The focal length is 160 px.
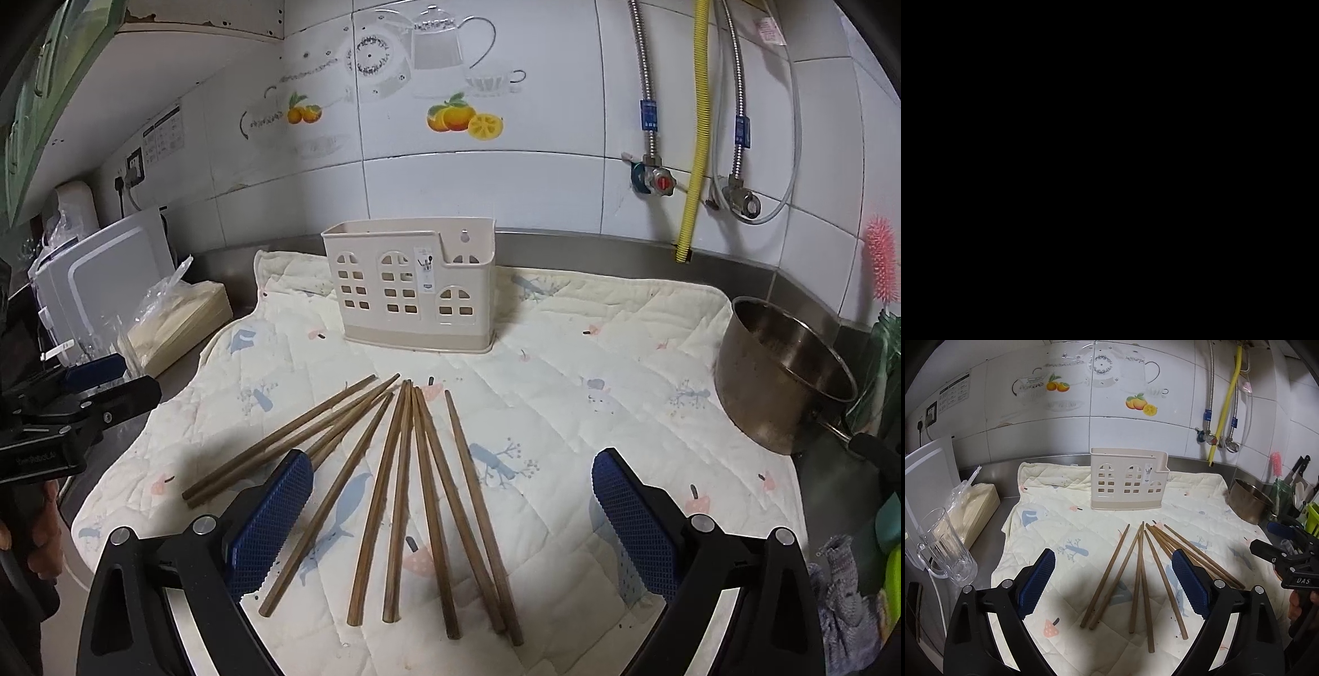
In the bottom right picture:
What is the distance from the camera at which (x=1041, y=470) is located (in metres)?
0.399

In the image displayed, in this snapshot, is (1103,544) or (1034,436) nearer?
(1103,544)

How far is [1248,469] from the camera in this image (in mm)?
505

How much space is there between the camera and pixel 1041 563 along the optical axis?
0.284 ft

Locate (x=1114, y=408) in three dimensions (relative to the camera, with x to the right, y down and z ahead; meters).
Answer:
(0.002, -0.280, 0.388)

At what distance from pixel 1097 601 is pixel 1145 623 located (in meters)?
0.077

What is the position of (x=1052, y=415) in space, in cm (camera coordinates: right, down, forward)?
(-17.0, -25.3, 36.7)

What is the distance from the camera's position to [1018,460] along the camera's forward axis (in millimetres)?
388

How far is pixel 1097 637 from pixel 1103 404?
0.507 metres

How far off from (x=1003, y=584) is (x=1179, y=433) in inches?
22.14

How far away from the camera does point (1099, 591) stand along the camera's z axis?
0.217 metres

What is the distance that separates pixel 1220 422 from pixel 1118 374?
15.58 inches

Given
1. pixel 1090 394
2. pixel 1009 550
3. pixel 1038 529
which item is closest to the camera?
pixel 1009 550

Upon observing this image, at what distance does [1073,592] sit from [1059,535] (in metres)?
0.131

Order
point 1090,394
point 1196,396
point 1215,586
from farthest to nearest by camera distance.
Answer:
point 1196,396 → point 1090,394 → point 1215,586

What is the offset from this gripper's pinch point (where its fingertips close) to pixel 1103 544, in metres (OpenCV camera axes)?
(-0.020, 0.038, 0.172)

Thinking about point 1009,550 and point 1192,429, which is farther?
point 1192,429

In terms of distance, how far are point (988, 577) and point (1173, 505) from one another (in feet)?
1.590

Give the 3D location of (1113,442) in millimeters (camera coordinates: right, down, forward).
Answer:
(1, -192, 447)

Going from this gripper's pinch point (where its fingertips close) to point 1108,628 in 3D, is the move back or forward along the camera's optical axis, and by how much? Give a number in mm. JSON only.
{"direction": "forward", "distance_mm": 36}

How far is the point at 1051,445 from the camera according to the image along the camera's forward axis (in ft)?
1.359

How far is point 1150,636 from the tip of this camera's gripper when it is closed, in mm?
149

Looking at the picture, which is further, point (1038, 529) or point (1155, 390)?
point (1155, 390)

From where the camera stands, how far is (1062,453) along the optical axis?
43.2 cm

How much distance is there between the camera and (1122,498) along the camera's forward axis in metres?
0.389

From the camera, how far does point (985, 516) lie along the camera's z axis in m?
0.315

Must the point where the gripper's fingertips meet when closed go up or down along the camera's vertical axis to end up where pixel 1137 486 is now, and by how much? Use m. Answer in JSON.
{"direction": "up", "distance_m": 0.084}
